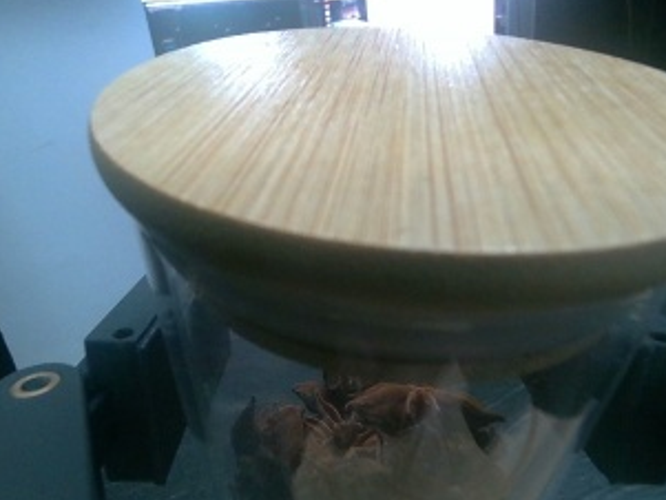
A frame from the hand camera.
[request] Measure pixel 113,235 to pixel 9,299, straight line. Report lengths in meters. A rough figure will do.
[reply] approx. 0.3 meters
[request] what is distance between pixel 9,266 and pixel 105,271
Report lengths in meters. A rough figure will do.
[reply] approx. 0.2 meters
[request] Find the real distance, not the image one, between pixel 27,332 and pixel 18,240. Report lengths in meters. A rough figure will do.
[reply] approx. 0.3 meters
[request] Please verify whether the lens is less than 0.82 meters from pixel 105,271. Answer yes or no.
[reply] no
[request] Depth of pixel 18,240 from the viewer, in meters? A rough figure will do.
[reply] approx. 1.2 meters
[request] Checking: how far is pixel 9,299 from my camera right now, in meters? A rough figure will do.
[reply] approx. 1.3 meters
